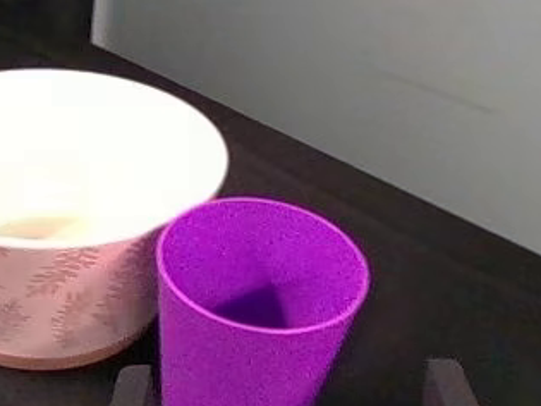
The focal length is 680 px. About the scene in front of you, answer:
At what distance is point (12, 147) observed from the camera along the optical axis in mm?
300

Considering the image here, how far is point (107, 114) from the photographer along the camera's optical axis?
0.309m

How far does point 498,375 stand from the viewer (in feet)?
0.994

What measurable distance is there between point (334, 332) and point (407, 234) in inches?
7.60

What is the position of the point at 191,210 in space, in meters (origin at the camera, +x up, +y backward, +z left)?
(-0.002, -0.220, 0.026)

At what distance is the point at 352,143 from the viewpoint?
0.808m

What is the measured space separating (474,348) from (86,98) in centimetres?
20.9

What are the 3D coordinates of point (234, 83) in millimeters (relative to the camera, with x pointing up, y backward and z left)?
(157, -874, 47)

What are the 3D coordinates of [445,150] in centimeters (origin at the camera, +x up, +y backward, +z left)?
(5.8, -74.5, -19.1)

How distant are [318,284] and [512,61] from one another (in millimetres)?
514

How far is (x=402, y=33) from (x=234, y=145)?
1.191 ft

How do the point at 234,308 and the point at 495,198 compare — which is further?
the point at 495,198

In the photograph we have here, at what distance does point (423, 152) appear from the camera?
76.1 cm

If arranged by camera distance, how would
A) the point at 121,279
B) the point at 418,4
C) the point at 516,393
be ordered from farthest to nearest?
the point at 418,4
the point at 516,393
the point at 121,279

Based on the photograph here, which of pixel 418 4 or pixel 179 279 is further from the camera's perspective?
pixel 418 4

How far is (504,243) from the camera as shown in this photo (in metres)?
0.388

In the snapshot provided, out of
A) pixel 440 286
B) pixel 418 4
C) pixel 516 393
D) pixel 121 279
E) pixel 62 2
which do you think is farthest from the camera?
pixel 62 2

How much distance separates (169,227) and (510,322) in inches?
7.70

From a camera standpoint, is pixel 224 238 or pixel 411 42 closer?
pixel 224 238

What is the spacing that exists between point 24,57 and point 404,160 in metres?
0.444

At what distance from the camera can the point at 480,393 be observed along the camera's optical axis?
0.293m

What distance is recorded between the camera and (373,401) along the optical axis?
0.910ft

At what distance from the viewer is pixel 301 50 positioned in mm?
795
